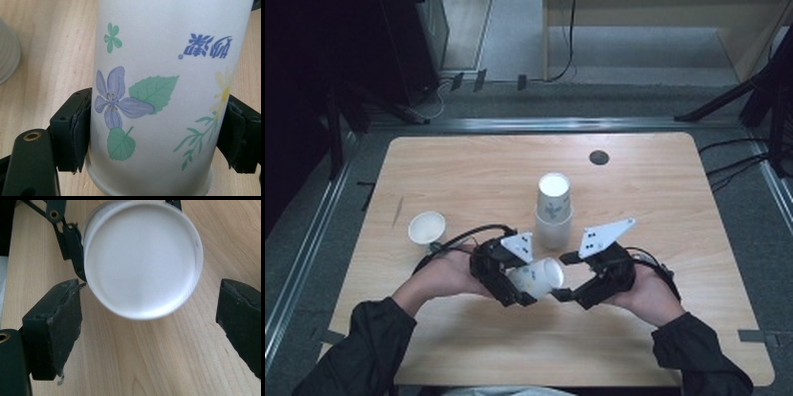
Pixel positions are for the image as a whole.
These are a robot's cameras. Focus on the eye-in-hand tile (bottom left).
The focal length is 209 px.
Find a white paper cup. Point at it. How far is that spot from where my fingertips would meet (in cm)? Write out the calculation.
Where the fingertips would meet: pixel (148, 293), depth ≈ 11.2 cm
White paper cup: pixel (144, 260), depth ≈ 11.5 cm
Ahead = object depth − fingertip depth = 11.5 − 11.2 = 0.3 cm
Right of the fingertips ≈ -0.2 cm
Down from the fingertips ≈ -1.8 cm
Total distance = √(ahead² + right² + down²) = √(0.3² + (-0.2)² + (-1.8)²) = 1.8 cm
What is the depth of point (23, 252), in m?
0.28
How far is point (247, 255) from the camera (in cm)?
22.3
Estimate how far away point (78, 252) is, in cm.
13.6
